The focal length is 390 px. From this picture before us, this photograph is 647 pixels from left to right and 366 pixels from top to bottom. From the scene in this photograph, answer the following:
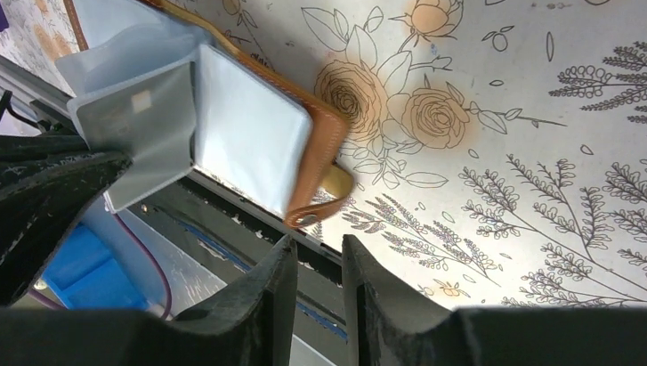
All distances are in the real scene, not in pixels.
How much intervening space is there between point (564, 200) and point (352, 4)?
0.107 m

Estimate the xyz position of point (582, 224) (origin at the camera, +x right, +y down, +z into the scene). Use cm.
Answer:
(9.4, 1.5, 13.9)

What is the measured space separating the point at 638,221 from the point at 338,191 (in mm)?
124

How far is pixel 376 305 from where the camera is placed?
7.8 centimetres

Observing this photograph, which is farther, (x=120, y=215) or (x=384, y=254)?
(x=120, y=215)

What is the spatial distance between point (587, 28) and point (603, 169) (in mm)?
45

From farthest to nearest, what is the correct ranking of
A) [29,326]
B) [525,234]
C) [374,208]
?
[374,208] > [525,234] > [29,326]

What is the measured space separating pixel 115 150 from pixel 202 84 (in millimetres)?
51

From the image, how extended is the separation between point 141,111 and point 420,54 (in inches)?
4.76

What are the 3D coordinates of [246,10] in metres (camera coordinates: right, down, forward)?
(-0.037, -0.083, 0.186)

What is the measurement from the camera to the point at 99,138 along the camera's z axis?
0.540 ft

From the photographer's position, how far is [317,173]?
193 millimetres

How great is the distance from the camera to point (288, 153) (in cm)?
18.3

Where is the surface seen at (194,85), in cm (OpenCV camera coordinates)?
(-6.3, -4.7, 18.8)

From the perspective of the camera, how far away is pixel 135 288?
78.6 cm

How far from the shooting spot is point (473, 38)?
5.07 inches

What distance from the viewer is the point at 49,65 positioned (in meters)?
0.405

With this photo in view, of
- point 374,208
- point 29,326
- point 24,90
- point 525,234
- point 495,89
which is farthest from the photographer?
point 24,90

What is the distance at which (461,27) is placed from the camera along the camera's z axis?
12.9 cm

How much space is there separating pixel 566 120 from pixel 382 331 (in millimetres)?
104

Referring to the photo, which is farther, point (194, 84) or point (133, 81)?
point (194, 84)

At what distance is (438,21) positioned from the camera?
13.3 centimetres

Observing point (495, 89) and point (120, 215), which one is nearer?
point (495, 89)
